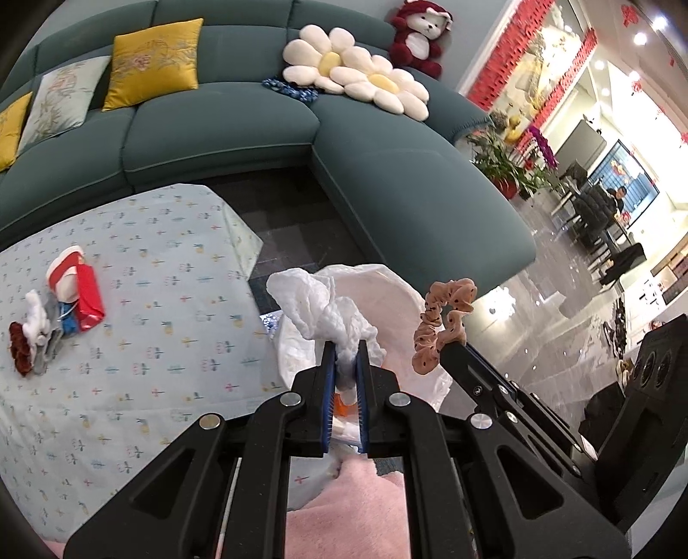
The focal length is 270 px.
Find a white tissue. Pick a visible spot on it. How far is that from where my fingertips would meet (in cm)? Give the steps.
Where the fingertips would meet: at (344, 348), depth ≈ 13.1 cm
White tissue: at (323, 317), depth ≈ 12.6 cm
Ahead = object depth - fingertip depth = 12.6 - 13.1 = -0.5 cm
Right of the fingertips ≈ -1.0 cm
Down from the fingertips ≈ -1.7 cm
Straight-line distance = sqrt(ahead^2 + right^2 + down^2) = sqrt((-0.5)^2 + (-1.0)^2 + (-1.7)^2) = 2.0 cm
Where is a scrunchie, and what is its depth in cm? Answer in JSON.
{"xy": [457, 293], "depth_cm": 16.5}
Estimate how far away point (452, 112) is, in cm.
113.9
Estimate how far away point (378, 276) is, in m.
0.410
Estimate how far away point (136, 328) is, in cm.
26.5
